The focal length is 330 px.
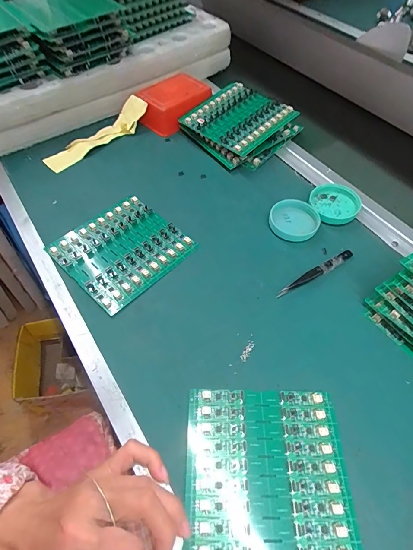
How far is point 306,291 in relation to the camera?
1.247ft

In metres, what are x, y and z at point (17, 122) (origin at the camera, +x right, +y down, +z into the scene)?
(-0.285, -0.229, 0.490)

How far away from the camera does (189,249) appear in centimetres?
41.2

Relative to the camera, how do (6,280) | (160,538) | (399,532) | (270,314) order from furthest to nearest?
(6,280), (270,314), (399,532), (160,538)

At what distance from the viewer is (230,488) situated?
26.6cm

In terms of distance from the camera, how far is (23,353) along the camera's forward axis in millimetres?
974

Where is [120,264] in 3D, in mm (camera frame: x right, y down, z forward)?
(-103, -12, 389)

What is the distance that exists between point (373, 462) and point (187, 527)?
0.167 metres

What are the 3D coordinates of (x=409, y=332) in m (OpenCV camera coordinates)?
(0.206, 0.059, 0.331)

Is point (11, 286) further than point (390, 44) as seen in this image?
Yes

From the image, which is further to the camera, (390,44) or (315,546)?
(390,44)

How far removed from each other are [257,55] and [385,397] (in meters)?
0.695

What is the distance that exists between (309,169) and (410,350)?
30.6 centimetres

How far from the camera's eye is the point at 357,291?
0.379 m

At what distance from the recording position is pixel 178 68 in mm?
611

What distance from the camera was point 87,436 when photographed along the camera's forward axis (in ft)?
1.470

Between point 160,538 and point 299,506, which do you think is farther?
point 299,506

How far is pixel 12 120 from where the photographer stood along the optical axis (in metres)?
0.485

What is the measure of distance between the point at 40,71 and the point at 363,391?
62.8 centimetres

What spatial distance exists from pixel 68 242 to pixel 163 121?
0.910 ft

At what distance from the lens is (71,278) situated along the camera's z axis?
386 millimetres

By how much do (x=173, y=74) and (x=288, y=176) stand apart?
31.7 centimetres

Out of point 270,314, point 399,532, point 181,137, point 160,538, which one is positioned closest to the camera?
point 160,538
